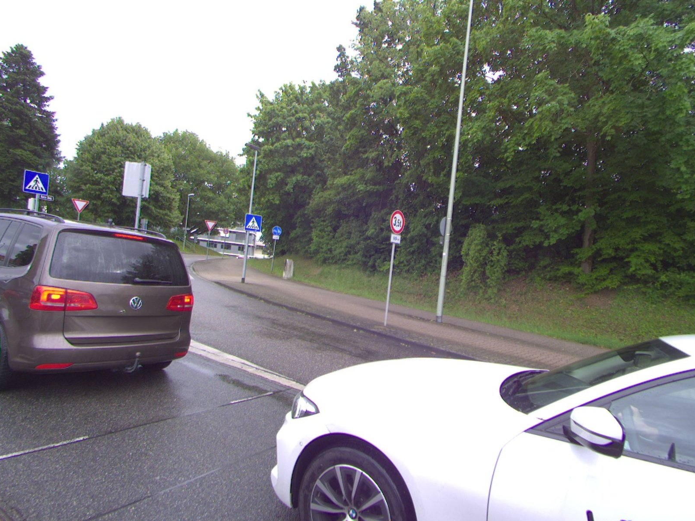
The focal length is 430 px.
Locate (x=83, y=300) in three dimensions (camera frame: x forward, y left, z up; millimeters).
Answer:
(3985, 2373, -353)

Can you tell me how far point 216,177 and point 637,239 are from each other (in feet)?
226

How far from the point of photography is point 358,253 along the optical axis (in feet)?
83.0

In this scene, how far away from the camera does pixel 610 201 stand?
14805 millimetres

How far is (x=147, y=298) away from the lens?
174 inches

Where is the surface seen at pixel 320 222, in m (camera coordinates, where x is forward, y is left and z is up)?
(28.95, 1.78, 2.43)

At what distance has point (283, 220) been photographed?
33.4m

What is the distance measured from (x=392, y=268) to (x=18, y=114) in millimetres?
49730

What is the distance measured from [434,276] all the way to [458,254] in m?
1.68

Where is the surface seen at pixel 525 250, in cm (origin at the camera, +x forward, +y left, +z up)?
(1904, -808, 42)

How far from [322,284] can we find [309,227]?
392 inches

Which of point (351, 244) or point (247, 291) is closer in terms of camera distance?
point (247, 291)

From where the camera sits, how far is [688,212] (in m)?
14.8

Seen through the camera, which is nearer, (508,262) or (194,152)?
(508,262)

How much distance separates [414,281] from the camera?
67.1ft

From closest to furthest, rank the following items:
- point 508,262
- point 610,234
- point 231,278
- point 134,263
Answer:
point 134,263, point 610,234, point 508,262, point 231,278

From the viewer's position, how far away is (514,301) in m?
16.3

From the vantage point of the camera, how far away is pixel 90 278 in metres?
3.97

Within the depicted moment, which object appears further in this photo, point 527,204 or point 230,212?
point 230,212

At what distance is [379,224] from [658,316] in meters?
12.5

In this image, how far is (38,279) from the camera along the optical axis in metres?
3.91

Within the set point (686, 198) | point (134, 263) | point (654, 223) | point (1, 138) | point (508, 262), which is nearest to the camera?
point (134, 263)

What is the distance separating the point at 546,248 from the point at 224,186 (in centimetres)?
6939
